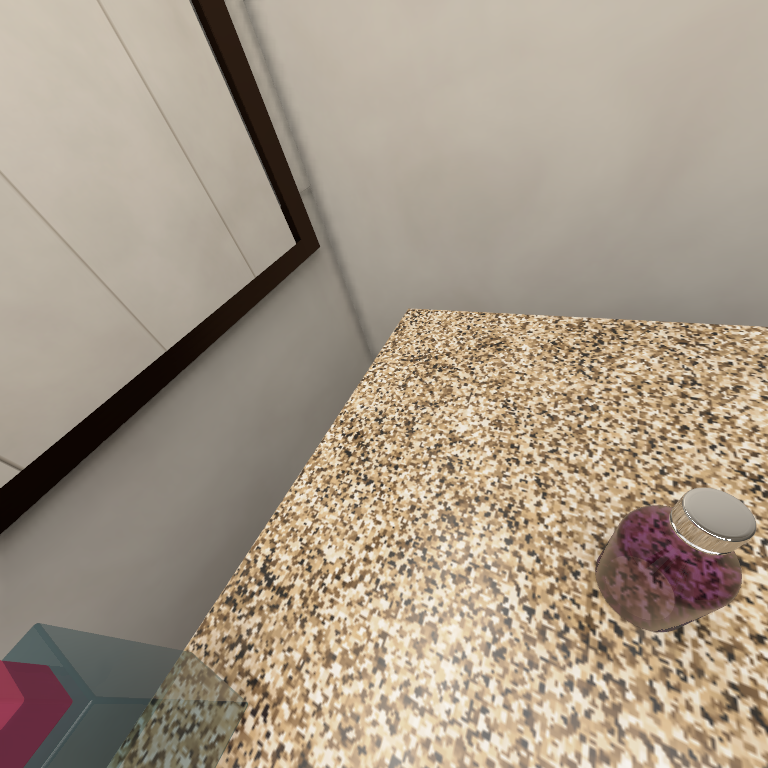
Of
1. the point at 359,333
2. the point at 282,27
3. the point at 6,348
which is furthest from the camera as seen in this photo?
the point at 359,333

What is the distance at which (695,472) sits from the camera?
0.305 metres

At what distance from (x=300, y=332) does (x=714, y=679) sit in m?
0.896

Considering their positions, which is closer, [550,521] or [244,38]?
[550,521]

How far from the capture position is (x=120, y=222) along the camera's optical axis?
1.663ft

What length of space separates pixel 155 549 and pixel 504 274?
0.972 meters

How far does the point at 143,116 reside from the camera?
0.512 metres

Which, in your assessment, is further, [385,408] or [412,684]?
[385,408]

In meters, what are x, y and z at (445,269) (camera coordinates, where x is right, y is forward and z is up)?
(0.162, 0.865, 0.302)

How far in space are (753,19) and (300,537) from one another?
849mm

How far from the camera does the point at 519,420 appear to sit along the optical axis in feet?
1.282

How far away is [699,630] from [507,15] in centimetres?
79.2

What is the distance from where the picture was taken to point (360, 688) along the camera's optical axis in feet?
0.850

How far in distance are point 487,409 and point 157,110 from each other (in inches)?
27.20

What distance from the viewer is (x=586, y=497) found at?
31.4 centimetres

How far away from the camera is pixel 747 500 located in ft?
0.921

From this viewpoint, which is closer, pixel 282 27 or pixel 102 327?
pixel 102 327

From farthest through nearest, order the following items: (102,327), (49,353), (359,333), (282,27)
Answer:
(359,333) → (282,27) → (102,327) → (49,353)

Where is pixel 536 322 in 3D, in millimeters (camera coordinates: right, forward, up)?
(233, 502, 94)

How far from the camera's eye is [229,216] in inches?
25.94

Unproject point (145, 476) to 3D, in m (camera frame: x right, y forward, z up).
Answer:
(-0.448, 0.617, -0.174)

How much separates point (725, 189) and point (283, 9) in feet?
2.778

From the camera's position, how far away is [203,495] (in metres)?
0.729
